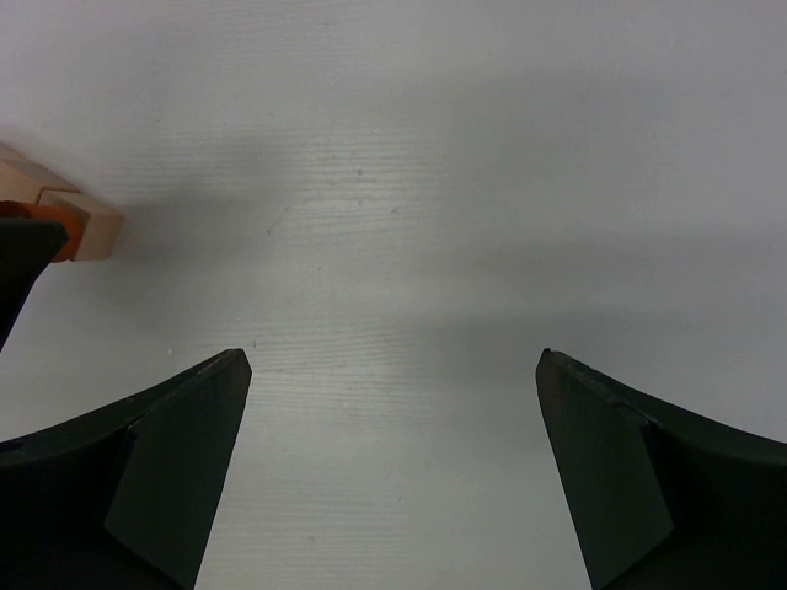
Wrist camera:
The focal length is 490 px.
(1) Would the gripper still be short of the tan block @ (102, 220) after advancing 30 cm in the direction it points?
Solution: No
(2) Figure out whether the tan block @ (102, 220) lies left or right of the hand.
Solution: left
